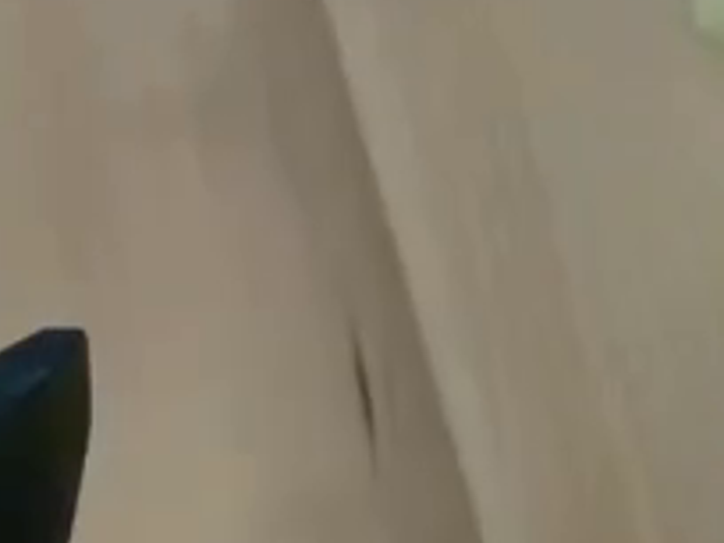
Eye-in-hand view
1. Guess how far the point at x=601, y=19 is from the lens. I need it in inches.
10.3 in.
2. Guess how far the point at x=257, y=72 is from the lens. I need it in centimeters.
31.5 cm.
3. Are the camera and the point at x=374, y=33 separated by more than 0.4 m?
No.
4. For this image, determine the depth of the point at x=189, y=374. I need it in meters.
0.290 m.
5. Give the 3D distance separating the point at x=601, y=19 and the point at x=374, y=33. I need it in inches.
2.0 in.
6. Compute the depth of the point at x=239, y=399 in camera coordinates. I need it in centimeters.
28.7 cm.
